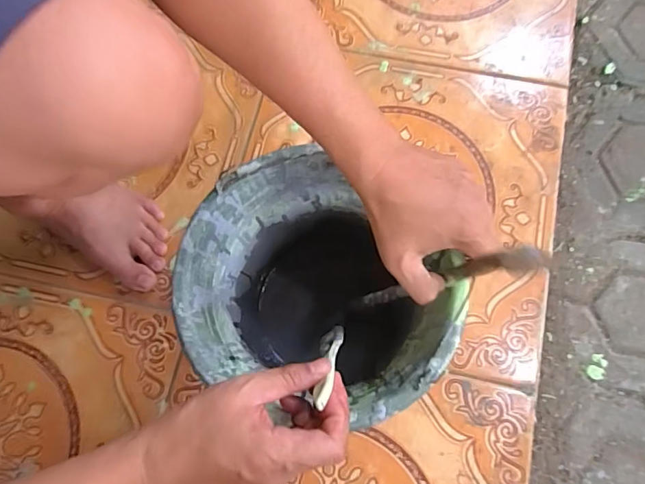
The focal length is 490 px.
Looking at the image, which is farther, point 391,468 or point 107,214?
point 107,214

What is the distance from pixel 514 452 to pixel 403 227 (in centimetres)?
31.5

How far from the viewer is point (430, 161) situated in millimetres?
375

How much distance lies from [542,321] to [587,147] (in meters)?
0.255

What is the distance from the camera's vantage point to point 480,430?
0.519 m

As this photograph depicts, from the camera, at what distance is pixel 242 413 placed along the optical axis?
32.4 cm

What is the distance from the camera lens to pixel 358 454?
0.520 meters

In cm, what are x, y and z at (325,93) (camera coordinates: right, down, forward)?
(0.2, -10.2, 33.9)

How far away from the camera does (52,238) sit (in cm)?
61.7

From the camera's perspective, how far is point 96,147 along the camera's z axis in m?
0.274

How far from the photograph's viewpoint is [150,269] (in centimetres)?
59.3

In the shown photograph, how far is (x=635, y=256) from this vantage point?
59.3cm

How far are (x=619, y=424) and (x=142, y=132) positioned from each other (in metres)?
0.567

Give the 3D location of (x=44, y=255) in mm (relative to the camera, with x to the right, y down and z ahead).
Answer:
(-337, 17, 612)

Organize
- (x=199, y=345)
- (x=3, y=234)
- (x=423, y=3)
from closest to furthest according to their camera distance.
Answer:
(x=199, y=345), (x=3, y=234), (x=423, y=3)

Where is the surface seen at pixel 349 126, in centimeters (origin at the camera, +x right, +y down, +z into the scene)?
(2.0, -8.1, 34.5)

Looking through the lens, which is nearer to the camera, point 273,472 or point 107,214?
point 273,472

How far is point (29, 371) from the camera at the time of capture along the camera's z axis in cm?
57.7

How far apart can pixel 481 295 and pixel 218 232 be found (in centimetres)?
30.8

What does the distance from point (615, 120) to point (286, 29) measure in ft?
1.747

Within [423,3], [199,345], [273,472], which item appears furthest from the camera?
[423,3]

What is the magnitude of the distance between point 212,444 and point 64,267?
38.9cm

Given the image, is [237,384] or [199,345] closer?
[237,384]
